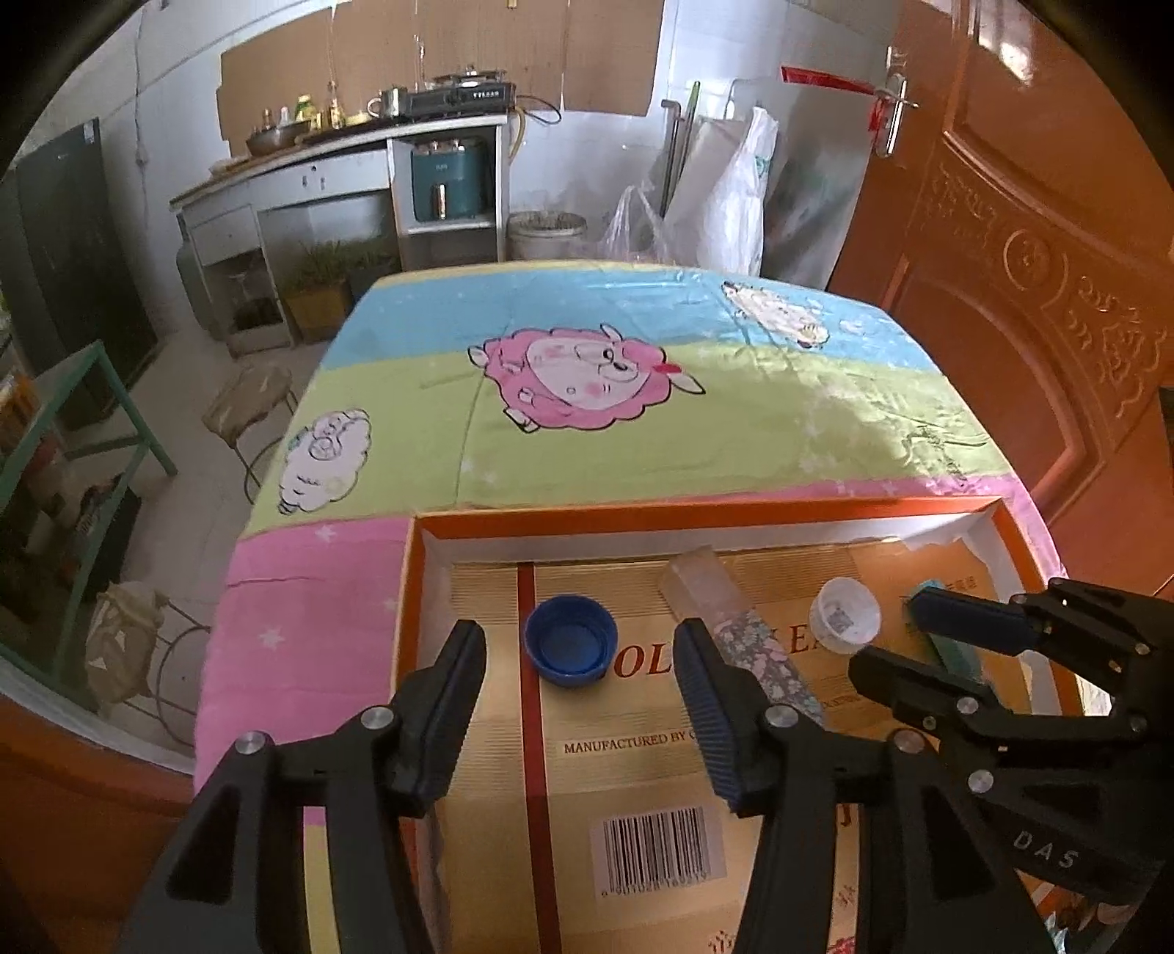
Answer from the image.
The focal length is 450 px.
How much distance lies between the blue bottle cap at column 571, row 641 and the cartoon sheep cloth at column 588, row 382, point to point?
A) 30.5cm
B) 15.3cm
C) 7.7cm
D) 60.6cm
B)
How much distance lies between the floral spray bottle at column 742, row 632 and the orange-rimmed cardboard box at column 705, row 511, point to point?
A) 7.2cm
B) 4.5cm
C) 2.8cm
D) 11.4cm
B)
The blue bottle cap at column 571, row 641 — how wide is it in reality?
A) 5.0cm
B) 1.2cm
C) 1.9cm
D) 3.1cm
D)
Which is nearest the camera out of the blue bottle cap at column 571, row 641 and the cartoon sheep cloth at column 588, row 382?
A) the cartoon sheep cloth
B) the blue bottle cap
B)
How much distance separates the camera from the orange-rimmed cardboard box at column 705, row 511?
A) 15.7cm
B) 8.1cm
A)
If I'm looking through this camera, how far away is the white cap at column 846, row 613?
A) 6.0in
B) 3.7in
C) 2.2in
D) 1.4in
A)
